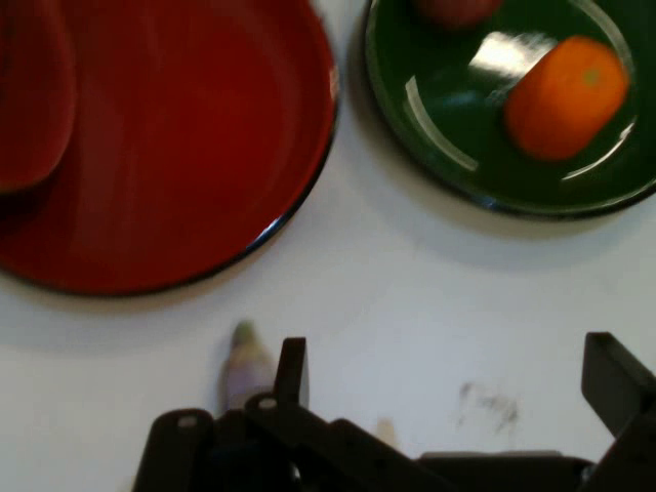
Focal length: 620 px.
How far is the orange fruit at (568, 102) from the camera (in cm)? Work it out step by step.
True span ≈ 5.6 cm
Opposite edges: (532, 68), (599, 130)
Span in pixels = √((599 − 532)² + (130 − 68)²) = 91 px
Distance = focal length × true span / span in pixels = 620 × 5.6 / 91 = 38.2 cm
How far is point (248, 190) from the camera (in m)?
0.379
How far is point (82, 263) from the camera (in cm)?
35.3
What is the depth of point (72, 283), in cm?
33.6
